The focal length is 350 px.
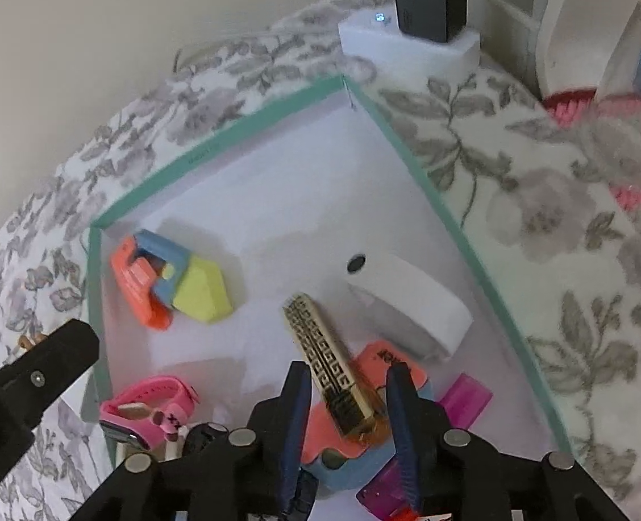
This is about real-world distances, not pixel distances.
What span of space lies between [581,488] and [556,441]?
0.326ft

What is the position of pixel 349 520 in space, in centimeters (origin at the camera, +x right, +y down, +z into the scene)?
(1.2, 13.0, 14.0)

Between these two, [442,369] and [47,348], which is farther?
[442,369]

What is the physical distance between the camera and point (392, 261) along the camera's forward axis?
14.0 cm

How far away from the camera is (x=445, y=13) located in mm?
186

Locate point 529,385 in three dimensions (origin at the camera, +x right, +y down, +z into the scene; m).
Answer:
(0.102, 0.060, 0.141)

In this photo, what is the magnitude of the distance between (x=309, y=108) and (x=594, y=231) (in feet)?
0.684

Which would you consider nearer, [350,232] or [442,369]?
[442,369]

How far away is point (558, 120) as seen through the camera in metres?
0.202

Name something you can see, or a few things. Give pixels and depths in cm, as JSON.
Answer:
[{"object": "white round case", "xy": [407, 297], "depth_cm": 13.2}, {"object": "gold-and-black patterned bar", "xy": [328, 363], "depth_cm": 15.0}, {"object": "pink watch", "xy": [149, 405], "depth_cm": 16.6}, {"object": "black adapter", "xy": [424, 1], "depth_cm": 18.7}, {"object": "teal-rimmed white box", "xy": [396, 135], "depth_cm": 18.8}]

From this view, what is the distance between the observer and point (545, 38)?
180mm

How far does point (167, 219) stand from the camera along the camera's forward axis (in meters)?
0.255

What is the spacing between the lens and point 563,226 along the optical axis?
0.168 metres

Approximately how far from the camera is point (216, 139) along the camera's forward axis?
236mm

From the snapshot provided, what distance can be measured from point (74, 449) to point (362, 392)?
10.19 inches

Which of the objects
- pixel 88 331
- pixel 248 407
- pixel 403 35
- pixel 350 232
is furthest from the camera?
pixel 403 35

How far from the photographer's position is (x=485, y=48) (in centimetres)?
32.7

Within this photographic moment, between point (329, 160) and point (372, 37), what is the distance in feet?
0.405
